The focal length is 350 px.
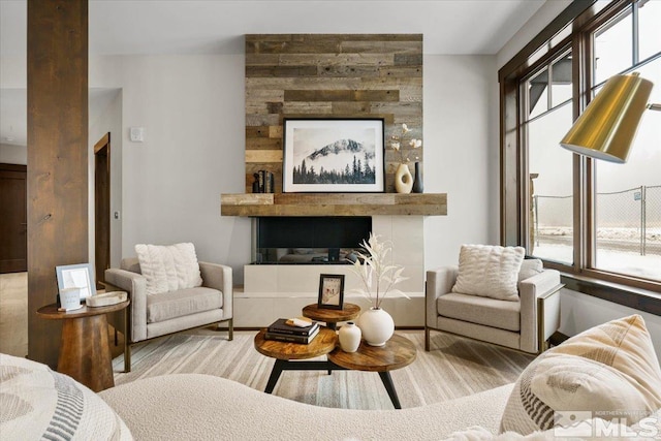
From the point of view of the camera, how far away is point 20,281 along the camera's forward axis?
19.8 ft

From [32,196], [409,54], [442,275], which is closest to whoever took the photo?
[32,196]

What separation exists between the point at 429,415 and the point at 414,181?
2.92 meters

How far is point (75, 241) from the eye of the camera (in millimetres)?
2420

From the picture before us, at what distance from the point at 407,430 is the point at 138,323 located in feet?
7.63

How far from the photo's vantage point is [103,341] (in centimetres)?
212

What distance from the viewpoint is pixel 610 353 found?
0.67m

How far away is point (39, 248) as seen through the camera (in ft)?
7.60

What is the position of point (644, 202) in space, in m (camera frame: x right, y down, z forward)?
(2.06, -0.12, 2.27)

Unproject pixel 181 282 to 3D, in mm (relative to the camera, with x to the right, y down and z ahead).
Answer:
(-1324, 550, 3078)

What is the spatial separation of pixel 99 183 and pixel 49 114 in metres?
3.07

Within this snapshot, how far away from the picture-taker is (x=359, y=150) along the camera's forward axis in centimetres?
365

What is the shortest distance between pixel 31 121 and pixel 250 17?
2011mm

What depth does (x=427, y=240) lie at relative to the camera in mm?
3979

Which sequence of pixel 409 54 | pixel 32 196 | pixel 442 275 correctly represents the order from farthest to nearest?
pixel 409 54, pixel 442 275, pixel 32 196

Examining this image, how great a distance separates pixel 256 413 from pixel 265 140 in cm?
312

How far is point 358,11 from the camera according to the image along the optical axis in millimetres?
3223

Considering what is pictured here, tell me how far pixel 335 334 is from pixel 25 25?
421cm

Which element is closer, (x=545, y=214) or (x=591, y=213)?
(x=591, y=213)

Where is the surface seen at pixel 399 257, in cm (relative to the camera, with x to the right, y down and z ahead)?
(69, 37, 349)

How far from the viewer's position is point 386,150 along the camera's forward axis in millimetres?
3682

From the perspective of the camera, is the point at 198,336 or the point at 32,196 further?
the point at 198,336
